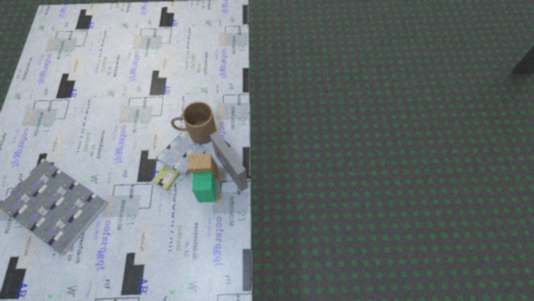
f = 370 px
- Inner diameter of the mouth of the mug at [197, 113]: 0.077 m
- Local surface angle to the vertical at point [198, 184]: 90 degrees
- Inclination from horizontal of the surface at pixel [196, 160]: 12 degrees
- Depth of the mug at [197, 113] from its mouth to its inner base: 0.095 m
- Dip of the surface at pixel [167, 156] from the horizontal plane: 14 degrees
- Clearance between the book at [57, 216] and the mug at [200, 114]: 0.274 m
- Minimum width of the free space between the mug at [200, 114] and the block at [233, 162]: 0.047 m
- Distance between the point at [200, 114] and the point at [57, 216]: 0.478 m
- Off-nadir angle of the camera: 28 degrees
